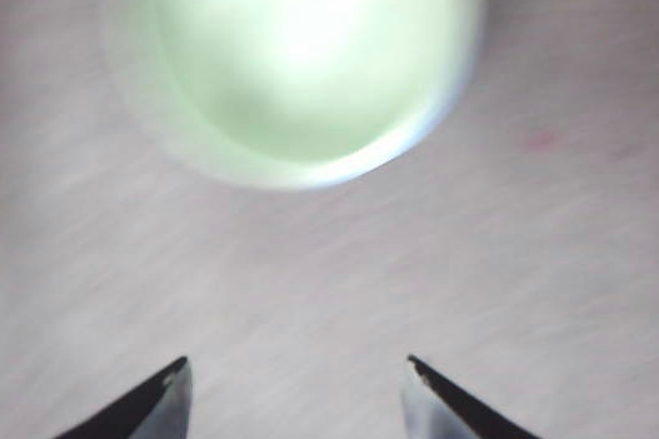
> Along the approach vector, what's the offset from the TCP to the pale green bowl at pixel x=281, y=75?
7.3 inches
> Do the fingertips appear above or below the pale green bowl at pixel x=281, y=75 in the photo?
Below
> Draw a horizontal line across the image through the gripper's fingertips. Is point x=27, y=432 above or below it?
Below
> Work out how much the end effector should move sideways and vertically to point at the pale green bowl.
Left by 0.3 inches / up by 2.2 inches
